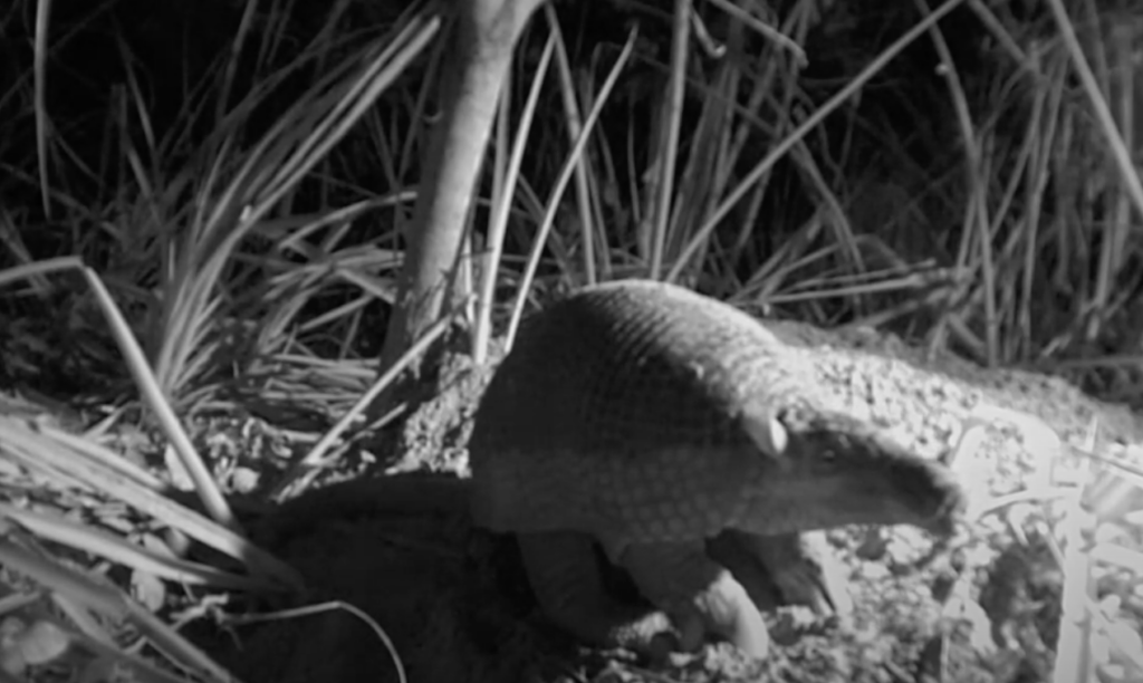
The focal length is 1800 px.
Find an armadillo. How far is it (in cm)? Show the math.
Location: (674, 461)
Edges: (472, 438), (962, 496)
Apparent size = sqrt((962 - 472)**2 + (496 - 438)**2) = 493 px
Actual size ~ 57.0 cm
Distance from the camera = focal length * actual size / apparent size = 1800 * 57.0 / 493 = 208.1 cm
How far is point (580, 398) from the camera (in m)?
2.105
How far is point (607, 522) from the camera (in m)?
2.085
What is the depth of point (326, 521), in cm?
252.9
